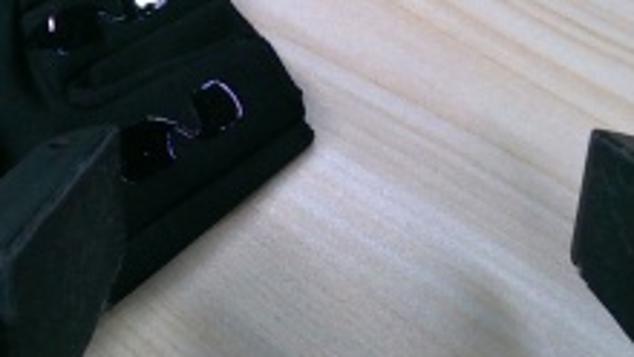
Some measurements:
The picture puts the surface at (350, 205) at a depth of 133 mm.
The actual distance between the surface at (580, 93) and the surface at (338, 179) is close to 62 mm.
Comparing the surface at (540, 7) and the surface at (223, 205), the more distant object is the surface at (540, 7).
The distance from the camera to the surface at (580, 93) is 148 mm.
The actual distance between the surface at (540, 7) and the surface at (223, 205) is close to 95 mm.
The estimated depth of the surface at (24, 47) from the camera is 122 mm.
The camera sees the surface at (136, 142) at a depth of 121 mm.
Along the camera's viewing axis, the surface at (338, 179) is 135 mm out.
